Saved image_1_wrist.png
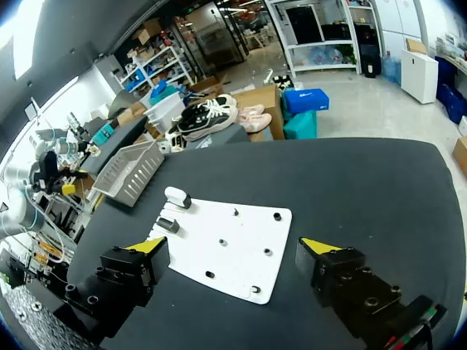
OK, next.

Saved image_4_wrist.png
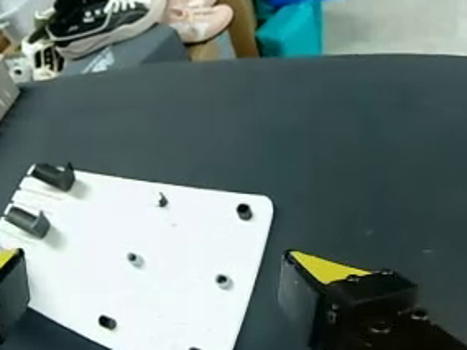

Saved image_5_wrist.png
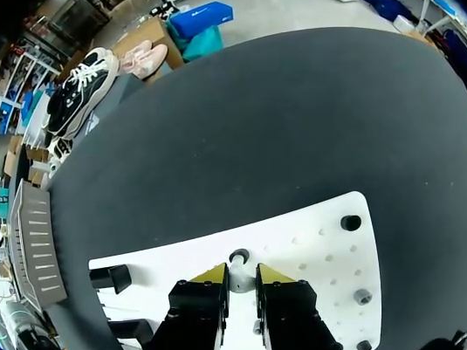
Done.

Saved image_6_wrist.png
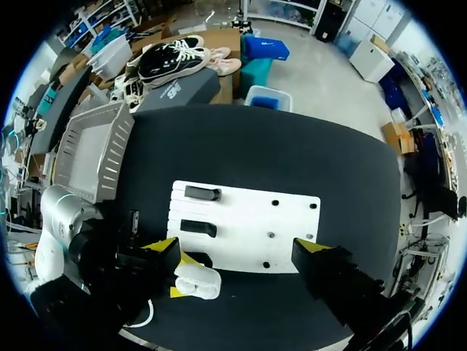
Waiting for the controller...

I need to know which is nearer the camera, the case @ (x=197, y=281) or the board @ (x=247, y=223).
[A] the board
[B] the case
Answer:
[B] the case
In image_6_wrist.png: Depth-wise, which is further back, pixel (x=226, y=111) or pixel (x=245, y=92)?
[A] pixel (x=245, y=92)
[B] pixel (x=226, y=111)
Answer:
[A] pixel (x=245, y=92)
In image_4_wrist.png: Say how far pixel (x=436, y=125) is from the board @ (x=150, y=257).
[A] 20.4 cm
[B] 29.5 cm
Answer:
[B] 29.5 cm
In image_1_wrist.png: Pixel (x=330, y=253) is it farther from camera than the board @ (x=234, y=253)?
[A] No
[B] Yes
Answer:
[A] No
